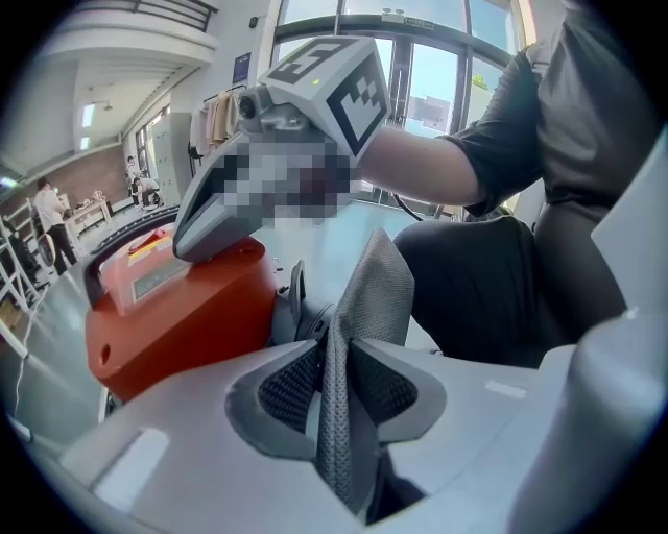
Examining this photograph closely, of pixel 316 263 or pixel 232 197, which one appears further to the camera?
pixel 316 263

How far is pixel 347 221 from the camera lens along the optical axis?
1.43 metres

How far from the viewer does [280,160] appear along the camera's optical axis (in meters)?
0.09

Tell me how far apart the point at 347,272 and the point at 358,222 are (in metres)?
0.76

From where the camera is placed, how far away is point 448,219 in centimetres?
185.7

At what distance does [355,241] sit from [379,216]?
2.342 ft

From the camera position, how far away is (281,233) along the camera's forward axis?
1.13 meters

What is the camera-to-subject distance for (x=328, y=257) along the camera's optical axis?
0.94 meters

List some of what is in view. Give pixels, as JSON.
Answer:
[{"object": "dark round collar", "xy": [284, 302]}, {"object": "dust bag", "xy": [371, 282]}]

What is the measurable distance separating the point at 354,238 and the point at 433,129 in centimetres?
177.2

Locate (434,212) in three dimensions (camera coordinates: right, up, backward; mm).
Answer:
(1385, 708, -1915)

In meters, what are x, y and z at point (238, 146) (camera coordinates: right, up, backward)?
(-0.077, 0.094, -0.097)

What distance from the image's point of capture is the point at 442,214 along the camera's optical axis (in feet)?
6.19

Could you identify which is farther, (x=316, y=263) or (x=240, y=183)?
(x=316, y=263)

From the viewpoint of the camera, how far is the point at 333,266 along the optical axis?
0.89 metres

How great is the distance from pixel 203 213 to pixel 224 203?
0.063ft

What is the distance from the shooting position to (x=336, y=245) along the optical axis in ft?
3.49
